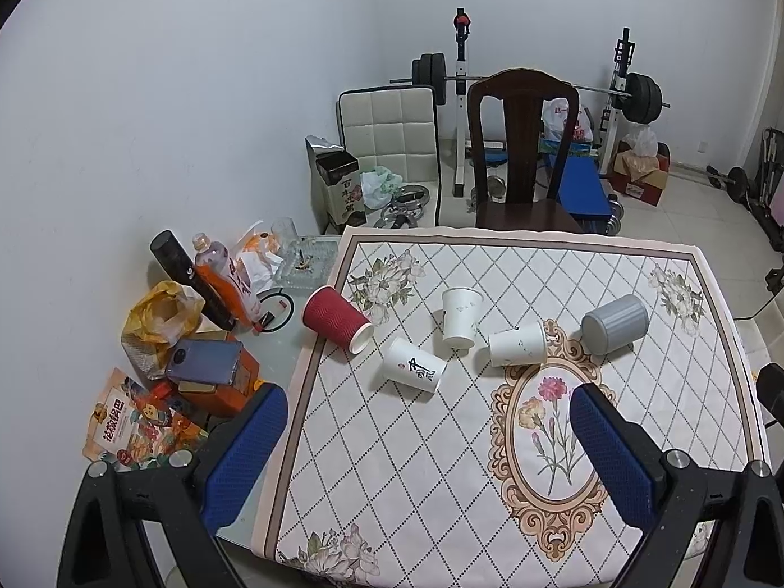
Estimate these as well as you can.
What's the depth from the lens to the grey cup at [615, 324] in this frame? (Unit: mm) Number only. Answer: 500
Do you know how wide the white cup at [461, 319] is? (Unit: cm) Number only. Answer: 6.0
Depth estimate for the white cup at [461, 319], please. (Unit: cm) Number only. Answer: 55.6
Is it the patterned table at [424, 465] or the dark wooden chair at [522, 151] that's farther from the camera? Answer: dark wooden chair
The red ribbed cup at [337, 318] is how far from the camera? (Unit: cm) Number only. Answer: 55.9
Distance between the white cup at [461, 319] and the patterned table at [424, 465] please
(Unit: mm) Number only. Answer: 239
